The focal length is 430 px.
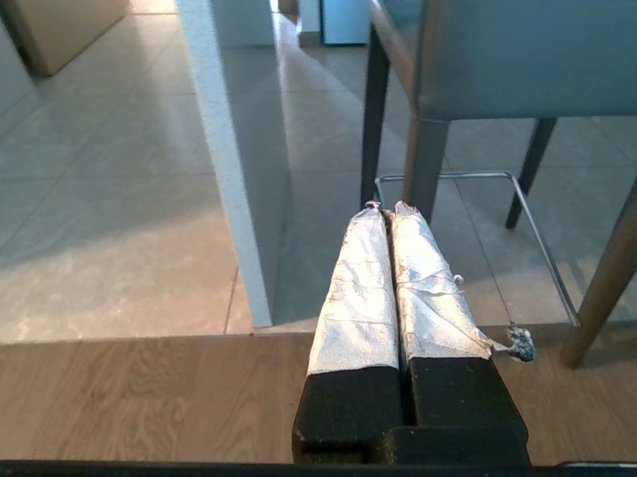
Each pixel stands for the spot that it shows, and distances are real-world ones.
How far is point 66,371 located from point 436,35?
85.7 centimetres

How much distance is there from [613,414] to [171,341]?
0.835m

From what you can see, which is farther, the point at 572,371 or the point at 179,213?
the point at 179,213

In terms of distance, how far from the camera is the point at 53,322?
3.028ft

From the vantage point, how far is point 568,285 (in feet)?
3.065

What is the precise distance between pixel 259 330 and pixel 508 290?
55.0 cm

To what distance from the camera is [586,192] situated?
1171mm

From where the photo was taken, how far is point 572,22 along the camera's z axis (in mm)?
380

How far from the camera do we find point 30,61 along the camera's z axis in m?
1.890

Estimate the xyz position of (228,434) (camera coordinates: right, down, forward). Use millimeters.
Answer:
(-150, 333, 730)

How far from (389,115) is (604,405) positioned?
1161mm

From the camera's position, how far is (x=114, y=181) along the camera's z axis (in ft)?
4.285

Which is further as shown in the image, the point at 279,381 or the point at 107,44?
the point at 107,44

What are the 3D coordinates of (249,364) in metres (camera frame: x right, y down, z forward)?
(-0.130, 0.241, 0.827)

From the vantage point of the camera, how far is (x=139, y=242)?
110.0 centimetres

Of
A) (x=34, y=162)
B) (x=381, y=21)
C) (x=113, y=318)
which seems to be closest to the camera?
(x=381, y=21)

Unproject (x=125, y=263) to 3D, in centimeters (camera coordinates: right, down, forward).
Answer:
(-45.2, 6.0, 104.5)

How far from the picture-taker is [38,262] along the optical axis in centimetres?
105.9

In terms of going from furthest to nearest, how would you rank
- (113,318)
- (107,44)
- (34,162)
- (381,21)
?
(107,44)
(34,162)
(113,318)
(381,21)

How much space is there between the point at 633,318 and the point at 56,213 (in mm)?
1428

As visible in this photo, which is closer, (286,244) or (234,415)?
(234,415)

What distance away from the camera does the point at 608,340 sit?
821 mm

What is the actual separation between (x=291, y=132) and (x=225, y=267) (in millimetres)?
663
